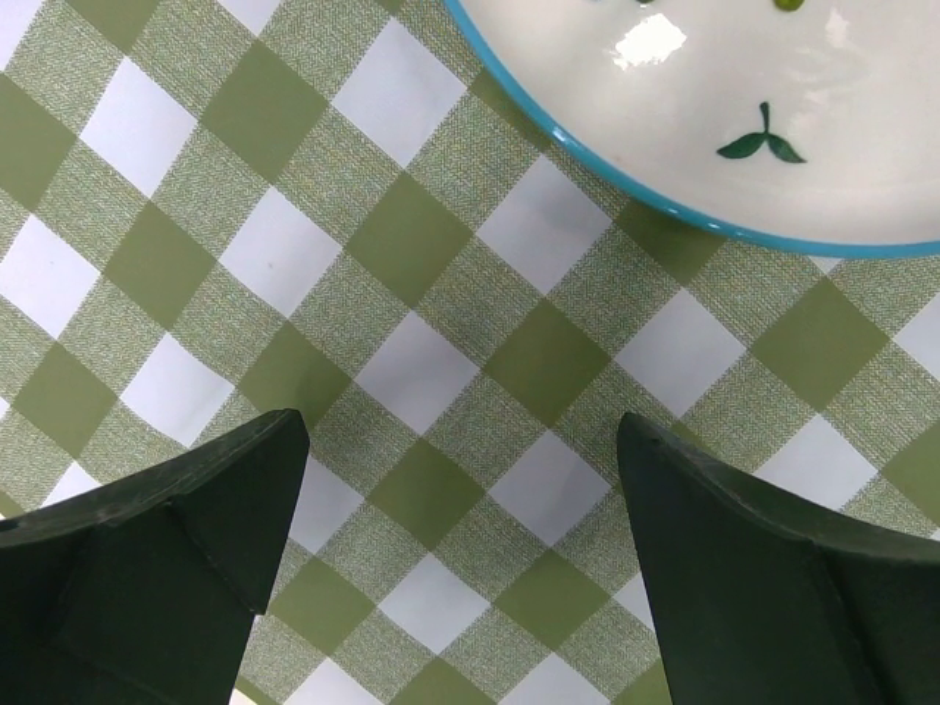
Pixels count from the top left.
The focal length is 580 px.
[request] Is the cloth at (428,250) within 4.4 centimetres of the gripper's line of approach?
[reply] Yes.
[request] Which way to the plate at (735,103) from the tool tip, left or right?
[reply] Right.
[request] Estimate the camera's range to the cloth. In centimetres, please.
[reply] Approx. 14.5 centimetres.
